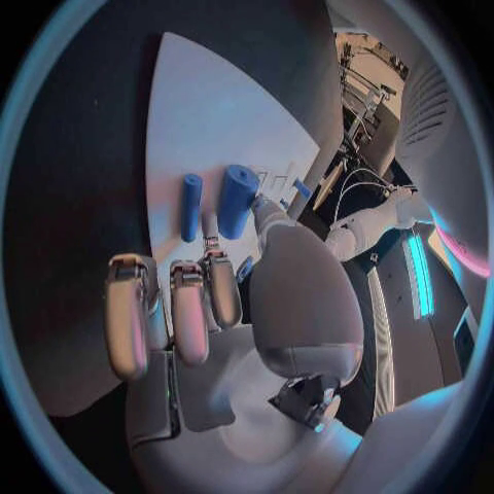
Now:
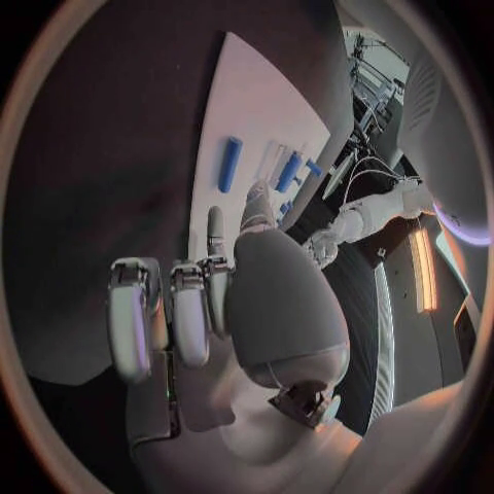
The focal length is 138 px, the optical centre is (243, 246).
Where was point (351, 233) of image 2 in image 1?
[344, 252]
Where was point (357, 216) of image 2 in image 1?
[349, 234]
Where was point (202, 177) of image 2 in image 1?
[157, 227]
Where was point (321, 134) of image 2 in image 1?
[309, 149]
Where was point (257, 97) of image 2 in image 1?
[221, 114]
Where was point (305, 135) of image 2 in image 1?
[290, 153]
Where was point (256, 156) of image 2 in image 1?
hidden
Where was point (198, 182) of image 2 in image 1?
[153, 233]
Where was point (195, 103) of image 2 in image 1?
[129, 140]
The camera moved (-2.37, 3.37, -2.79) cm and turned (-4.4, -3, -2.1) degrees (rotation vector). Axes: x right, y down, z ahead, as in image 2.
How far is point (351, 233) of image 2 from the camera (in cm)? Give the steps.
Same point in image 1: (344, 252)
Lens distortion: too large to triangulate
Estimated depth ≈ 38.1 cm
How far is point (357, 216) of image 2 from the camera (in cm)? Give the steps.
Same point in image 1: (349, 234)
Lens distortion: too large to triangulate
Estimated depth ≈ 37.2 cm
